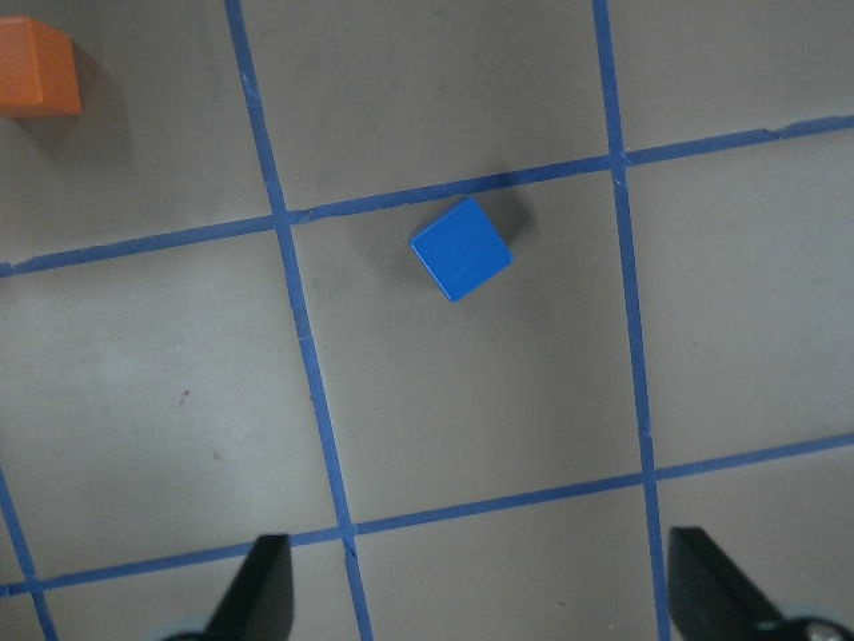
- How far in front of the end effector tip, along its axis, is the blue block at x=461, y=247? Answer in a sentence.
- For the fingertips to be even with the blue block at x=461, y=247, the arm must advance 24.0 centimeters.
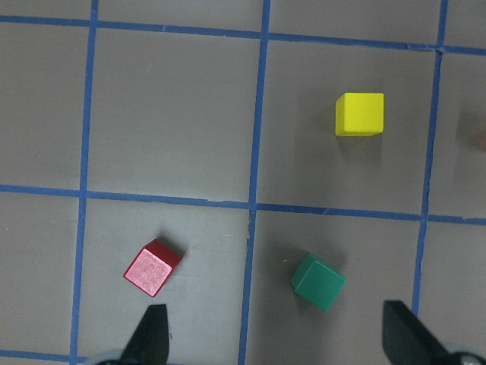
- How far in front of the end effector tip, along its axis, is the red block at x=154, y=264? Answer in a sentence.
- For the fingertips to be even with the red block at x=154, y=264, the arm must advance 27.7 centimeters.
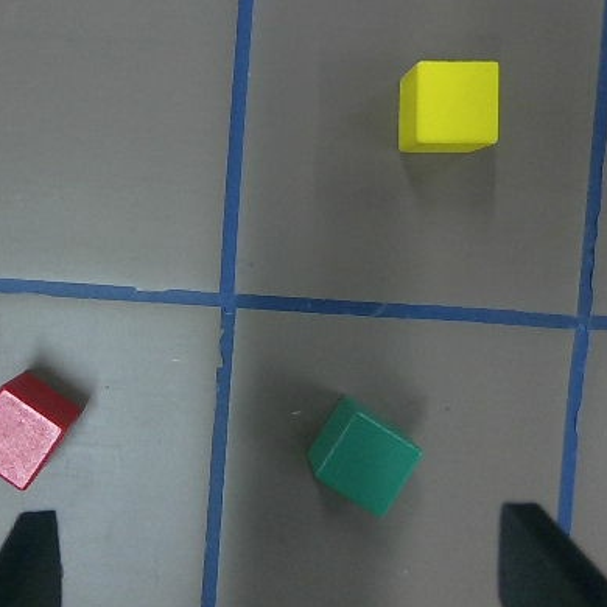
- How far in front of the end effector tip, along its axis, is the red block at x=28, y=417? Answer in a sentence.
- For the fingertips to be even with the red block at x=28, y=417, the arm must advance 27.4 centimeters.
